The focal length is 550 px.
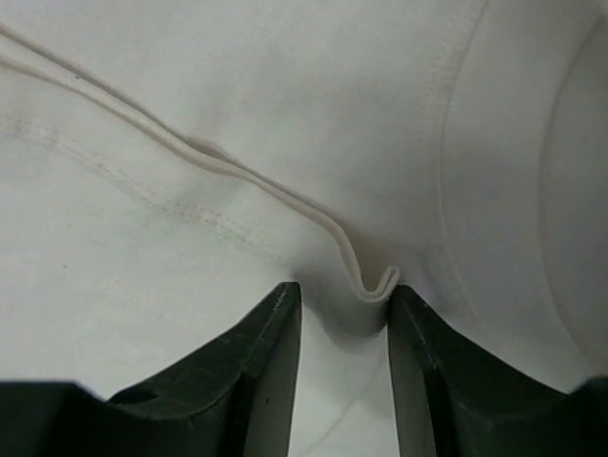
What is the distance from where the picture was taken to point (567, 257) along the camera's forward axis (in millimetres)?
132

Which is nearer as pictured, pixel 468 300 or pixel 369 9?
pixel 369 9

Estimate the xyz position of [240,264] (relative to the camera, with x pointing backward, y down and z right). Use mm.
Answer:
(-155, 10, -17)

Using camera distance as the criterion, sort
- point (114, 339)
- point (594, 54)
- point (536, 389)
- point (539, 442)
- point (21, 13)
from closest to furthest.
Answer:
point (539, 442) < point (536, 389) < point (594, 54) < point (21, 13) < point (114, 339)

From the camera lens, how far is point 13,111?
0.140 metres

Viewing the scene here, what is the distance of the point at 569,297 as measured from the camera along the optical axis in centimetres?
13.9

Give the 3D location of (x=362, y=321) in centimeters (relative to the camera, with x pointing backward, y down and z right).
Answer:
(-15.5, 2.6, 1.7)

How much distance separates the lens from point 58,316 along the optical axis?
0.183 m

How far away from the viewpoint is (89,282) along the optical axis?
171mm

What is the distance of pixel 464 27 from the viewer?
0.348 ft

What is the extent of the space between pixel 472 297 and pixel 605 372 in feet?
0.156

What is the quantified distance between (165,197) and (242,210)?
0.020m

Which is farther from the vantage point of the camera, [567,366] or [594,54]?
[567,366]

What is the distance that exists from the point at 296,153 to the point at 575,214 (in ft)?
0.222

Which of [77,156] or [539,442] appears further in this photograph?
[77,156]

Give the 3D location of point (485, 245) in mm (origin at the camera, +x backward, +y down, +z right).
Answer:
(-135, 4, 46)

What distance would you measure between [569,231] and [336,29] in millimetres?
73

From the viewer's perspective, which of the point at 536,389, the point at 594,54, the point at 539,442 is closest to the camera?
the point at 539,442

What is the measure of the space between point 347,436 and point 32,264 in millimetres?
118

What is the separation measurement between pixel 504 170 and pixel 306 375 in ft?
0.305

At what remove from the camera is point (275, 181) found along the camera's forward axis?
5.43 inches

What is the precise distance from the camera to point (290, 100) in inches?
4.87

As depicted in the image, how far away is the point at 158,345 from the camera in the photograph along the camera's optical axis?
0.598ft
